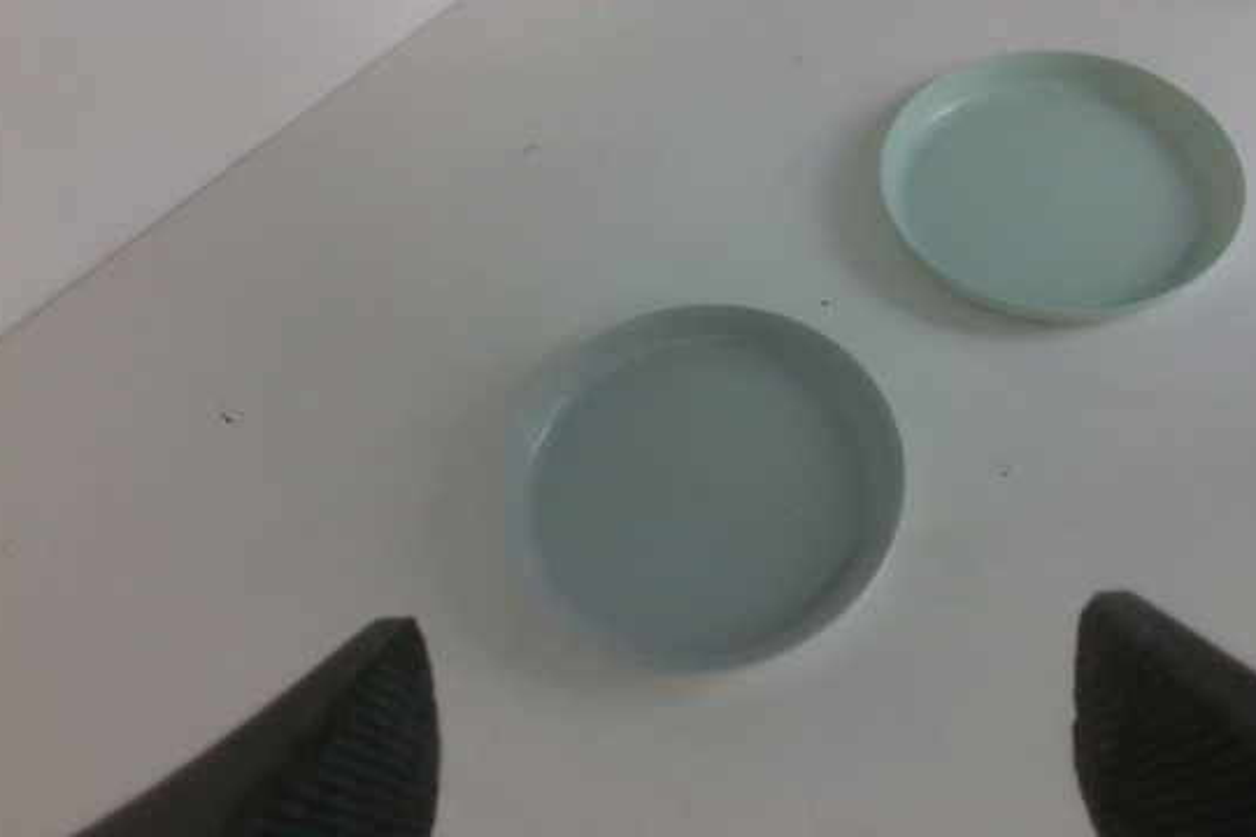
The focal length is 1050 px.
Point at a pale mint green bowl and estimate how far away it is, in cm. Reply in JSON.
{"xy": [1066, 175], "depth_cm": 59.5}
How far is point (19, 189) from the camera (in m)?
0.53
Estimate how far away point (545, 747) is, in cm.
43.7
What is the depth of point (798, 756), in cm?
42.7
